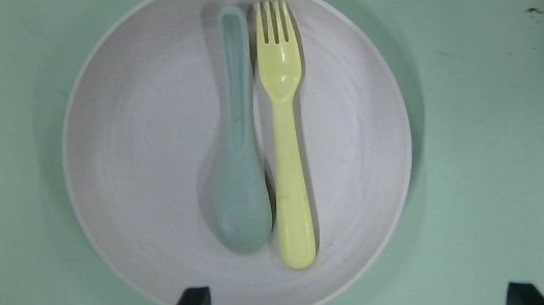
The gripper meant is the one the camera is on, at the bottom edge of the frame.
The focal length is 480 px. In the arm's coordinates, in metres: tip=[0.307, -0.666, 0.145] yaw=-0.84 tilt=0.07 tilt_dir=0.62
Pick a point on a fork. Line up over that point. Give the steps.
Fork: at (279, 60)
Where the gripper would land: (339, 209)
Gap right in the image: about -0.033 m
Gap up in the image: about 0.092 m
Image right, in the arm's axes = (cos(yaw), sin(yaw)) = (cos(-0.84), sin(-0.84)) = (0.667, -0.745)
Image up, in the arm's axes = (-sin(yaw), cos(yaw)) = (0.745, 0.667)
Move = gap right * image right + gap up * image up = -0.033 * (0.667, -0.745) + 0.092 * (0.745, 0.667) = (0.047, 0.086) m
Goal = tip + move = (0.307, -0.666) + (0.047, 0.086) = (0.354, -0.580) m
Distance to move = sqrt(0.047^2 + 0.086^2) = 0.098 m
Lined up before moving (within 0.02 m)? 0.098 >= 0.02, so no
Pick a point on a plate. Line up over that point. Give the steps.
Plate: at (143, 127)
Where the gripper would land: (339, 209)
Gap right in the image: about -0.118 m
Gap up in the image: about 0.054 m
Image right, in the arm's axes = (cos(yaw), sin(yaw)) = (cos(-0.84), sin(-0.84)) = (0.667, -0.745)
Image up, in the arm's axes = (-sin(yaw), cos(yaw)) = (0.745, 0.667)
Move = gap right * image right + gap up * image up = -0.118 * (0.667, -0.745) + 0.054 * (0.745, 0.667) = (-0.038, 0.124) m
Goal = tip + move = (0.307, -0.666) + (-0.038, 0.124) = (0.269, -0.542) m
Distance to move = sqrt((-0.038)^2 + 0.124^2) = 0.130 m
Lined up before moving (within 0.02 m)? 0.130 >= 0.02, so no
